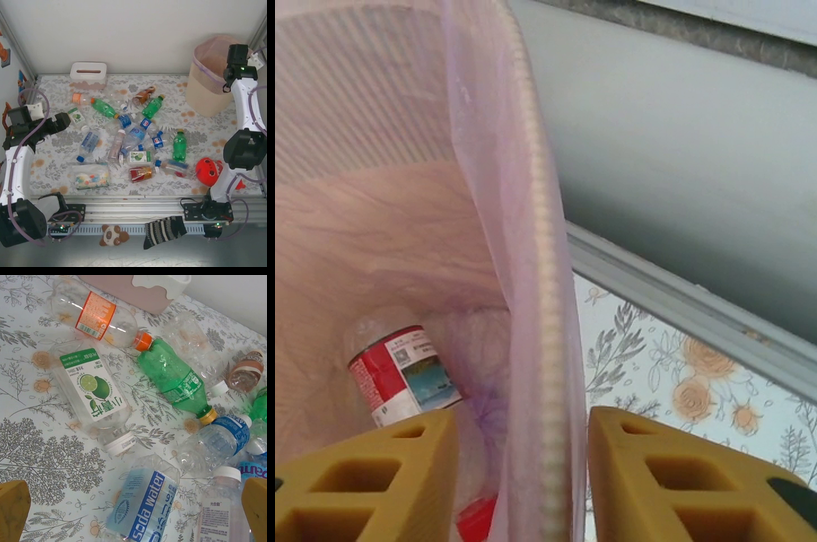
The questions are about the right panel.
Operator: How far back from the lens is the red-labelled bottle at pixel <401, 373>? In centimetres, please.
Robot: 30.8 centimetres
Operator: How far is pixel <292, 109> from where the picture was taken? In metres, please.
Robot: 0.192 metres
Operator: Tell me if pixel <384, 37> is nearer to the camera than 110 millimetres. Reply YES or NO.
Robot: NO
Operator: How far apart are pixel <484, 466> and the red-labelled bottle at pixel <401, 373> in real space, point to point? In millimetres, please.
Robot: 101 millimetres
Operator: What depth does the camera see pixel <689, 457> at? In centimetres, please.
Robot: 7.2 centimetres
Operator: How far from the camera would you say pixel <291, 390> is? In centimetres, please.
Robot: 31.4 centimetres
